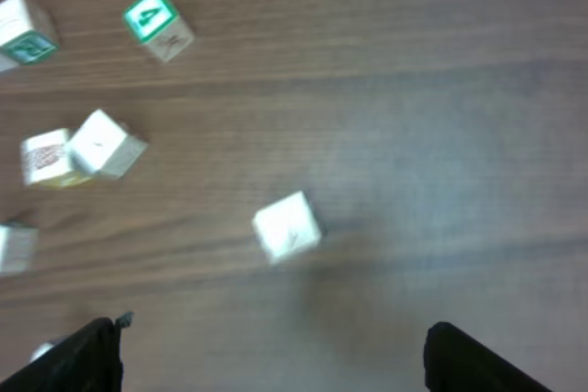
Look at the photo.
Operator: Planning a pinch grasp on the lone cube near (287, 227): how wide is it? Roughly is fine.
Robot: About 3 centimetres, judging by the image.
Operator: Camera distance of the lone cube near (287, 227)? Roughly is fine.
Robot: 24 centimetres from the camera.
